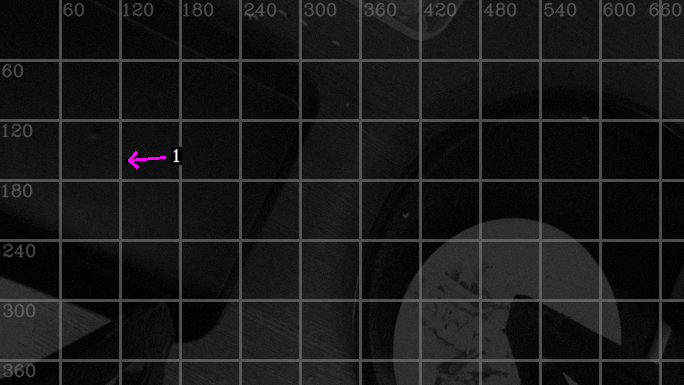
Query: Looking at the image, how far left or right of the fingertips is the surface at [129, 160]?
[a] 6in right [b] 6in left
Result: b
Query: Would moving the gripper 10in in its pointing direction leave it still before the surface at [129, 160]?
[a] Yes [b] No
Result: b
